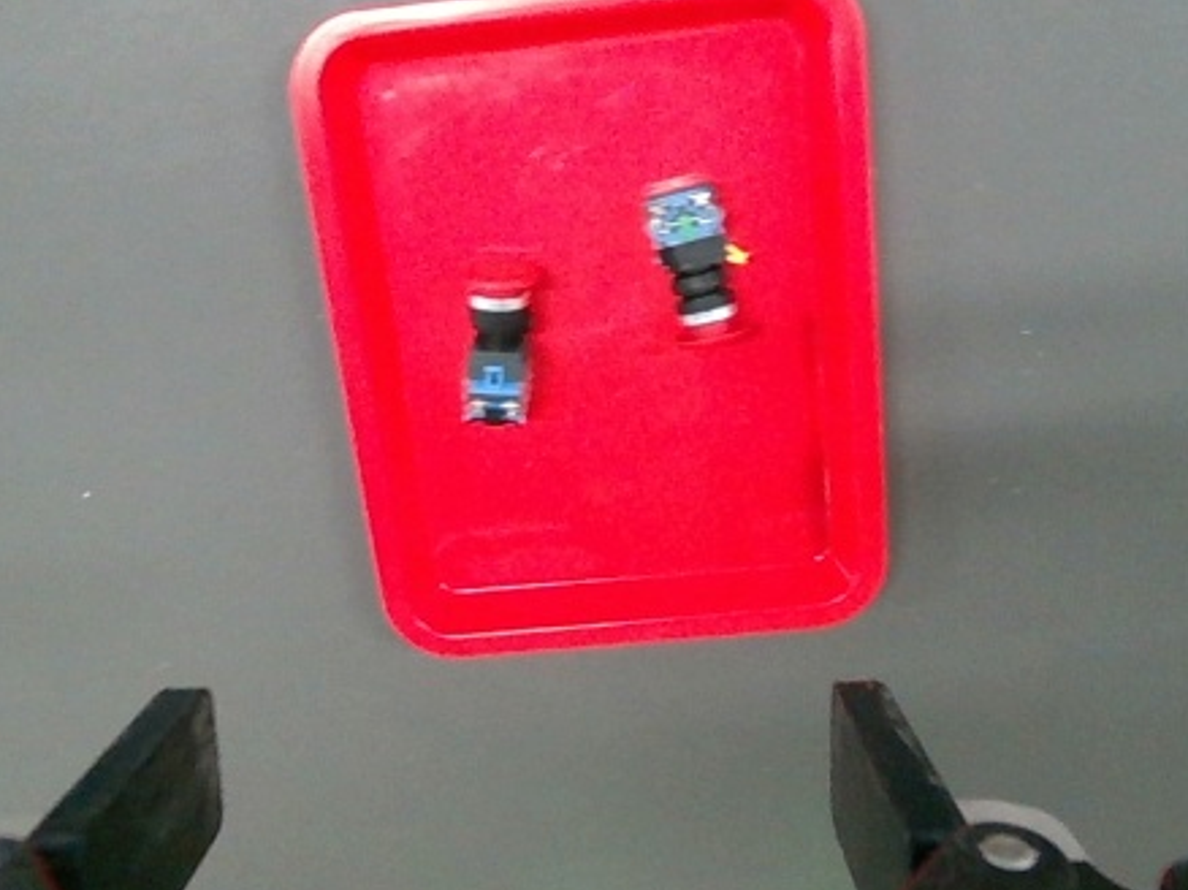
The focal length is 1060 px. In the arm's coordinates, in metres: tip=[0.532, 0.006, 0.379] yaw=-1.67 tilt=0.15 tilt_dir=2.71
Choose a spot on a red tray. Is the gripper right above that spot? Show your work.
Red tray: at (806, 468)
Where the gripper would land: (609, 309)
Gap right in the picture ~ 0.103 m
Gap up in the picture ~ -0.087 m
Picture right, in the arm's axes = (cos(yaw), sin(yaw)) = (cos(-1.67), sin(-1.67)) = (-0.099, -0.995)
Picture up, in the arm's axes = (-sin(yaw), cos(yaw)) = (0.995, -0.099)
Move = gap right * picture right + gap up * picture up = 0.103 * (-0.099, -0.995) + (-0.087) * (0.995, -0.099) = (-0.097, -0.094) m
Target = tip + move = (0.532, 0.006) + (-0.097, -0.094) = (0.435, -0.088) m
Length of the move = sqrt((-0.097)**2 + (-0.094)**2) = 0.135 m
Lined up (within 0.02 m)? 0.135 >= 0.02, so no
